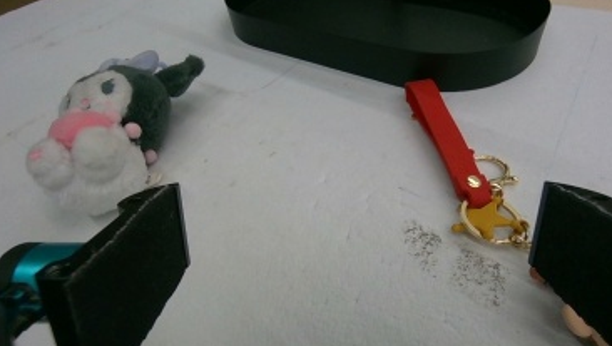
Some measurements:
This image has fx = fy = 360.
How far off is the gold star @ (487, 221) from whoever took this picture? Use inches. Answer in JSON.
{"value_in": 6.7}
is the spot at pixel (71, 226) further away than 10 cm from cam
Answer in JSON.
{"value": true}
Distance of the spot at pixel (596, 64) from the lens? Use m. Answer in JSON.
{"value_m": 0.253}
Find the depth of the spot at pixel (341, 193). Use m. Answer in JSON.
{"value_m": 0.203}
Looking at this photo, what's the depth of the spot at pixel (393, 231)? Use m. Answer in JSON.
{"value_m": 0.181}
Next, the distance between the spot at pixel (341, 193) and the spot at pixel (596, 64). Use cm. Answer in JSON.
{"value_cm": 21.4}
